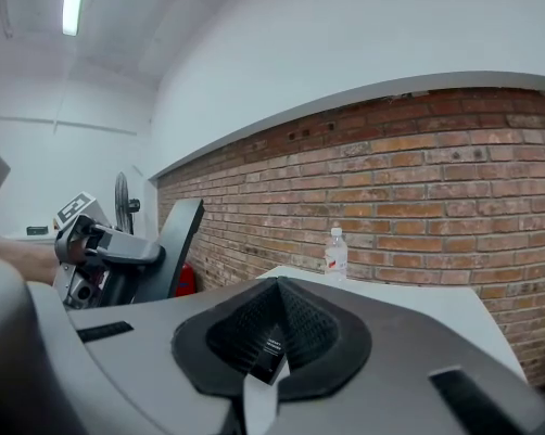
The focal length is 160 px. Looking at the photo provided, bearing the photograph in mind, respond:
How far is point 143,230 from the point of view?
2143mm

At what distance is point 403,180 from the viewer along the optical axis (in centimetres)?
46.3

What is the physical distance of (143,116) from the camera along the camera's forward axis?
1954mm

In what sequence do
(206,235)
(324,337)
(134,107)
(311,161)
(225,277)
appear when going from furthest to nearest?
(134,107) → (206,235) → (225,277) → (311,161) → (324,337)

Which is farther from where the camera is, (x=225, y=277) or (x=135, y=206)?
(x=135, y=206)

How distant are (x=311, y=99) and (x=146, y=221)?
2703mm

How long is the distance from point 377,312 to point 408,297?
56.4cm

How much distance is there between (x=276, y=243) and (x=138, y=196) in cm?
242.3

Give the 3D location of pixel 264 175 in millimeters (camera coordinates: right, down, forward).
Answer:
(-44, -224, 847)

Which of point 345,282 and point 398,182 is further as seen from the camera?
point 345,282

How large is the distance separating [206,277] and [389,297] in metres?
1.315

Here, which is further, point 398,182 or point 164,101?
point 164,101

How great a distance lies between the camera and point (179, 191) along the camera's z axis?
1588mm

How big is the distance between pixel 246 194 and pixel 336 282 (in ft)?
2.174

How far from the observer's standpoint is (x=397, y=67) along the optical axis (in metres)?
0.298

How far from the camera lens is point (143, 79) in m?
1.790

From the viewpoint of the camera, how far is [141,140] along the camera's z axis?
2.003m

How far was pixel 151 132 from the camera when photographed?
1.995m

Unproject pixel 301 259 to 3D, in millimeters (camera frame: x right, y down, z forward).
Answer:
(131, 197, 747)

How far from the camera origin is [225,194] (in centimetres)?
107.2

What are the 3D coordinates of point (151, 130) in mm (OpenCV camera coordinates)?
(-1910, -1300, 2011)

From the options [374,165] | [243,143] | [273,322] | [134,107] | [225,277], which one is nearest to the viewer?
[273,322]

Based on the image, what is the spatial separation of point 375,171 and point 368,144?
0.351ft
